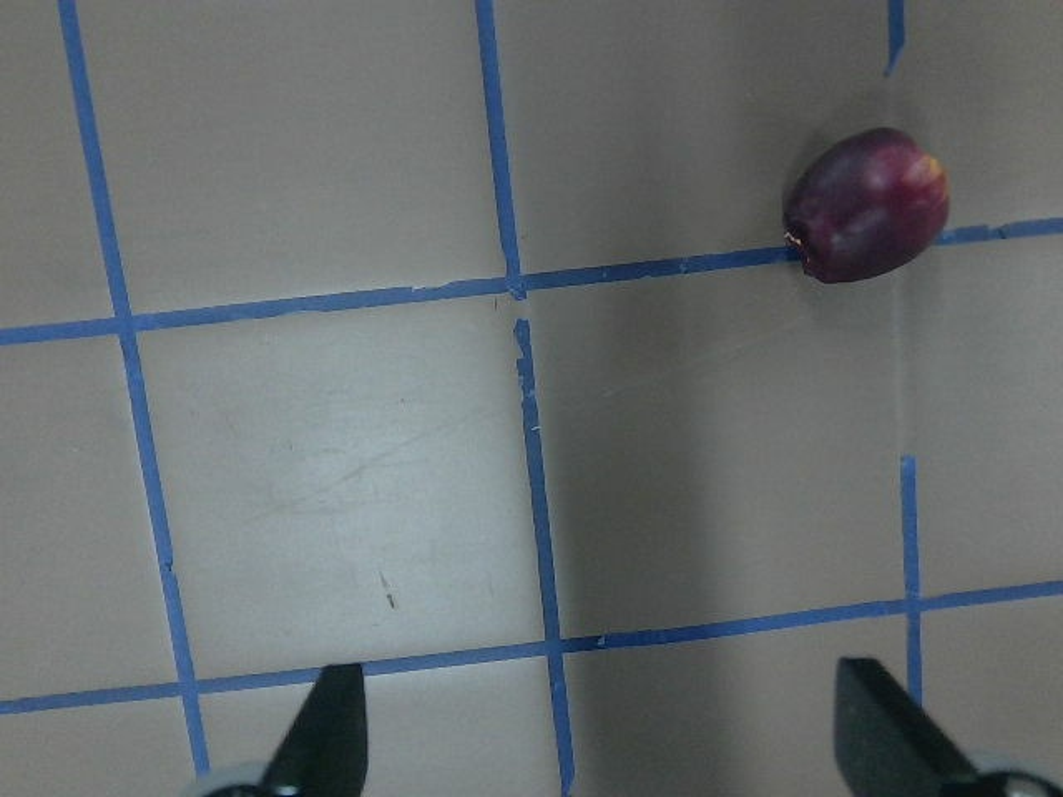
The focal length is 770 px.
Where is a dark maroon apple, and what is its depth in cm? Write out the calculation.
Location: (866, 208)
Endpoints: (832, 147), (899, 264)
Apparent span = sqrt((899 - 832)^2 + (264 - 147)^2) = 135 px
Actual span ≈ 7.5 cm
Depth = focal length * actual span / apparent span = 770 * 7.5 / 135 = 42.8 cm
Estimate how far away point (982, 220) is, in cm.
47.7
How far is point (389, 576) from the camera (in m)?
0.495
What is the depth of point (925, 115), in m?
0.466
